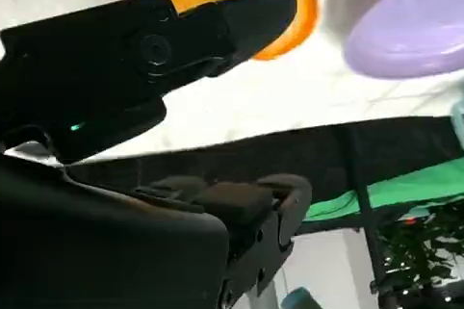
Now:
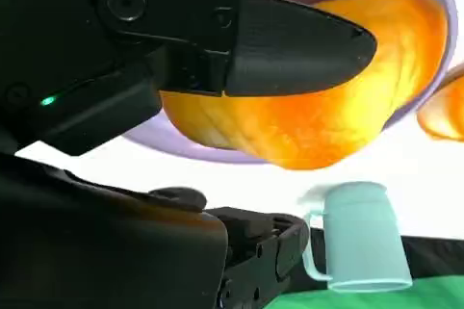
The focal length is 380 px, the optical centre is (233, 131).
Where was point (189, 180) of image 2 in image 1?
[350, 98]
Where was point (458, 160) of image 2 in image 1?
out of view
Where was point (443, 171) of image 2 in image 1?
out of view
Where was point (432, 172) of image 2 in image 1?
out of view
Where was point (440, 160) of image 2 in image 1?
out of view
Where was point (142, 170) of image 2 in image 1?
[316, 99]
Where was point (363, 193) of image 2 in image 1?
out of view
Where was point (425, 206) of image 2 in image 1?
out of view
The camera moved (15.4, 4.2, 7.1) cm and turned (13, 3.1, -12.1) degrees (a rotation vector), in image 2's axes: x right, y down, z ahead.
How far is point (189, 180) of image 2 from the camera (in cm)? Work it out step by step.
In image 1: (350, 98)
Lens distortion: small
With the camera's turn undone = (350, 98) rotated by (-13, -3.1, 12.1) degrees = (324, 207)
Parallax in x = 324 - 189 = 135 px
Pixels from centre = 324 - 233 = 91 px
Depth = (focal length × move right - pixels from centre × move ahead) / parallax = (380 × 15.4 - 91 × 7.1) / 135 = (5852 - 646.1) / 135 = 5205.9 / 135 = 38.6 cm
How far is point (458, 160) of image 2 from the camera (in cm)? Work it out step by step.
In image 1: out of view, so can't triangulate
Depth by eye ≈ 33.8 cm
